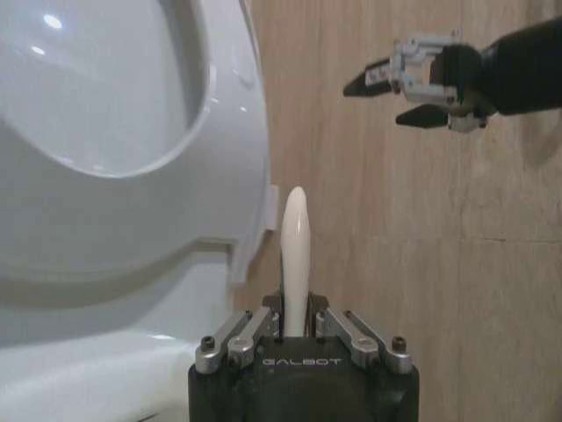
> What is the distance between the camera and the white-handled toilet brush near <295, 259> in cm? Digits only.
17.5
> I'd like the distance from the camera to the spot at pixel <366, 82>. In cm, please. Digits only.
27.2
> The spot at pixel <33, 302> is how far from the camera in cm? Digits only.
21.9
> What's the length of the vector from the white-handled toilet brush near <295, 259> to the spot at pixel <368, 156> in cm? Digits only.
47.0
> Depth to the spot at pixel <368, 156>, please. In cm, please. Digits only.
59.9
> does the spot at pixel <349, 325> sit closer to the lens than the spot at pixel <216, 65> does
Yes.
